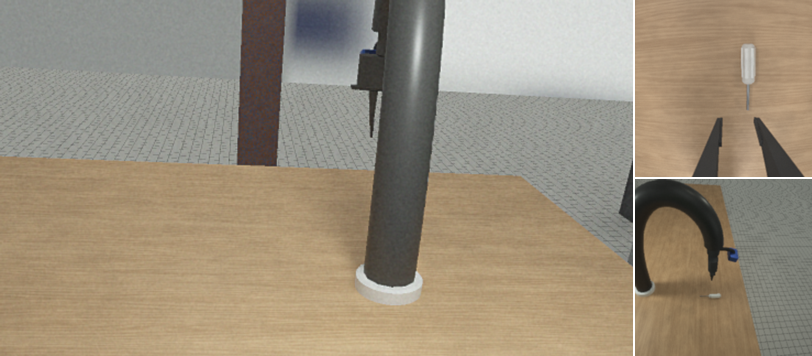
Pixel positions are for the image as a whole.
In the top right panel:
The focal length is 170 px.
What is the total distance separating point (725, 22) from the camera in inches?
8.55

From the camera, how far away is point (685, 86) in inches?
10.01

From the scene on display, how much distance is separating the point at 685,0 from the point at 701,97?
148mm

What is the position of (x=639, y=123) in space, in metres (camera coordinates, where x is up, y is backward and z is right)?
(-0.068, -0.286, -0.160)

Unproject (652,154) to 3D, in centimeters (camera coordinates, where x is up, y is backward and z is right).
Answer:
(-14.3, -31.7, -15.1)

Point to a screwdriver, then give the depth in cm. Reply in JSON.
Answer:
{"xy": [748, 67], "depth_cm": 22.2}

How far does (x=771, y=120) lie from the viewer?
27.4 cm

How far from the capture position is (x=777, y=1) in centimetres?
20.3

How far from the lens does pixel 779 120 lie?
0.274 metres

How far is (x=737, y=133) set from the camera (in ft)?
0.937

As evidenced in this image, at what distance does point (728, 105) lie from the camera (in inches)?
10.43

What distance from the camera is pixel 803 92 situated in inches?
9.99
